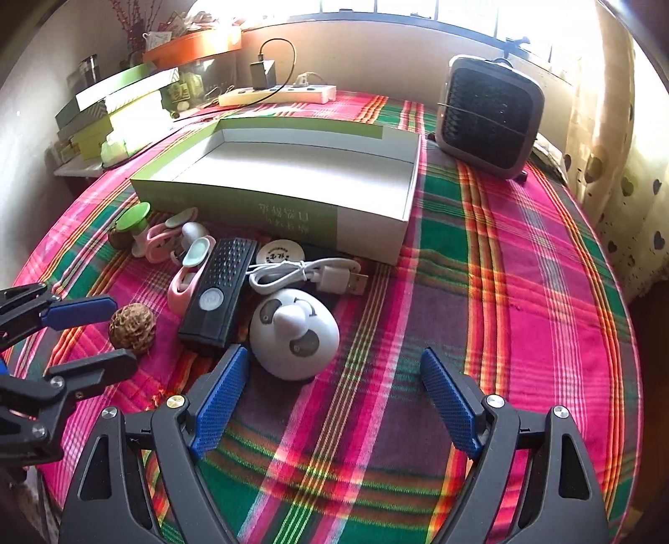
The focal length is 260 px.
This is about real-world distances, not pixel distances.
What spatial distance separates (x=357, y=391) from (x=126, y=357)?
0.12 m

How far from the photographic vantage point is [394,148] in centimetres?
22.9

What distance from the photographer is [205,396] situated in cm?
7.3

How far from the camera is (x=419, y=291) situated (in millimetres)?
145

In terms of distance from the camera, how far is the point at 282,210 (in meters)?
0.15

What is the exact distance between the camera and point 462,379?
8.1cm

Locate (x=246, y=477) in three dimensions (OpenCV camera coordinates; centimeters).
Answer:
(-3.8, 8.6, 8.4)

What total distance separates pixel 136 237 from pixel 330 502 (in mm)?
213

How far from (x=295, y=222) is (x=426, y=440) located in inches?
5.49

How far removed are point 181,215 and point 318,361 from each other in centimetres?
14.0

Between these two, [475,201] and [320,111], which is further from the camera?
[320,111]

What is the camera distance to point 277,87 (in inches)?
16.44

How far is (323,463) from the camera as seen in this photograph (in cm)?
9.1

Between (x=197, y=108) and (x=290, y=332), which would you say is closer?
(x=290, y=332)

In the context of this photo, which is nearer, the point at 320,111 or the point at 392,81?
the point at 320,111

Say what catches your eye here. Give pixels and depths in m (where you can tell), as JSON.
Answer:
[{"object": "white cable", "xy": [305, 274]}, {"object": "small dark heater", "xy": [487, 117], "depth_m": 0.194}, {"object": "curtain", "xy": [619, 147]}, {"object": "black remote", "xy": [220, 295], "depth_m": 0.116}, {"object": "power strip", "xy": [278, 94], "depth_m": 0.396}, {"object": "panda-faced dome", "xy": [293, 333], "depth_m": 0.107}]

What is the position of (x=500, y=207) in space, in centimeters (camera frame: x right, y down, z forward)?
(16.2, -7.1, 20.3)

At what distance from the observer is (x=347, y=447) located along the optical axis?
9.5 cm
